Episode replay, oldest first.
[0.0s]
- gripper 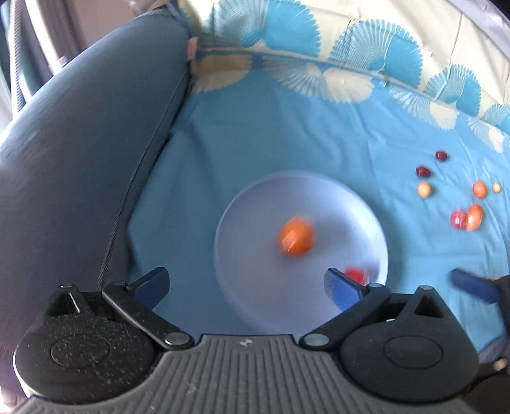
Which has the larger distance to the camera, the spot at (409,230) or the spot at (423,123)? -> The spot at (423,123)
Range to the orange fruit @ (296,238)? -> Roughly 9.6 inches
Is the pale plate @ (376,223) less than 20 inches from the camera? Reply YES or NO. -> YES
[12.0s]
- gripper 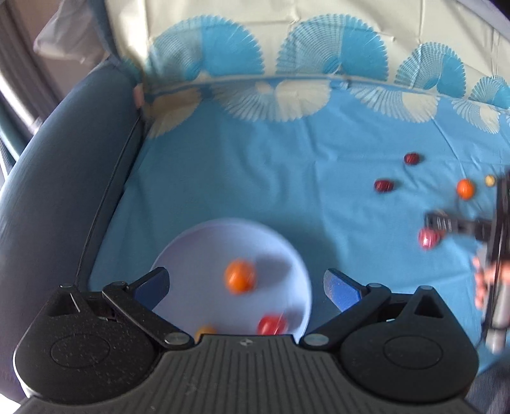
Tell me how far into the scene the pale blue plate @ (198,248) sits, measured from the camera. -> Roughly 11.7 inches
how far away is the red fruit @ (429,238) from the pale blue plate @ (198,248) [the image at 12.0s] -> Roughly 12.3 inches
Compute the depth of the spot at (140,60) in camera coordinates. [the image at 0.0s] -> Roughly 11.1 inches
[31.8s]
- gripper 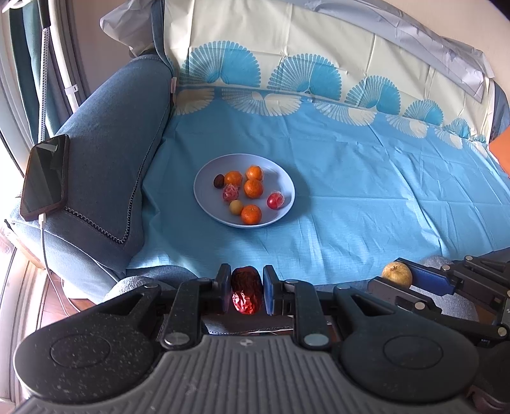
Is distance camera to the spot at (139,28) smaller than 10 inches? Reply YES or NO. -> NO
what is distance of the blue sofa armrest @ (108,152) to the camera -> Roughly 13.3 inches
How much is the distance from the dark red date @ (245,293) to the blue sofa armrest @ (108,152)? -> Roughly 13.5 inches
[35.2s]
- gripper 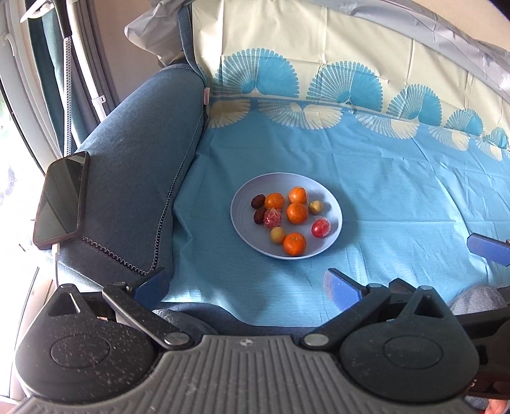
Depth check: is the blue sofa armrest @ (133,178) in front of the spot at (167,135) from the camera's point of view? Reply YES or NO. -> YES
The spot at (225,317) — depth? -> Roughly 11.9 inches
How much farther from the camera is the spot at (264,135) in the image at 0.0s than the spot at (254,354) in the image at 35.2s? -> 12.2 inches
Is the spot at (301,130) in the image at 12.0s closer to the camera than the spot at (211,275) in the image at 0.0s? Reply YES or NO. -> NO
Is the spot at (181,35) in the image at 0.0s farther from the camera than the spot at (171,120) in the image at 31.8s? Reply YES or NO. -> NO
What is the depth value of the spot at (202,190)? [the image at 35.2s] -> Roughly 18.7 inches
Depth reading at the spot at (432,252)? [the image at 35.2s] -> Roughly 14.1 inches
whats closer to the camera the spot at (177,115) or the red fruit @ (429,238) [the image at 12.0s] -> The red fruit @ (429,238)
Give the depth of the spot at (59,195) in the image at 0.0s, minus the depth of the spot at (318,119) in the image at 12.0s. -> -10.2 inches
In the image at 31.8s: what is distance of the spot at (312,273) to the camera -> Roughly 15.0 inches
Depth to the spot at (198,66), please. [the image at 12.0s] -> Roughly 17.3 inches
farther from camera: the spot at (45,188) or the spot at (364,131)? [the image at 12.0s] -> The spot at (364,131)
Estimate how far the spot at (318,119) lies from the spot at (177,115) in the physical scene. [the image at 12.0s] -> Roughly 12.0 inches
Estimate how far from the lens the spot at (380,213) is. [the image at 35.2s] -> Roughly 16.9 inches
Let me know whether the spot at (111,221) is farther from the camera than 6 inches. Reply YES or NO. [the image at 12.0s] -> YES
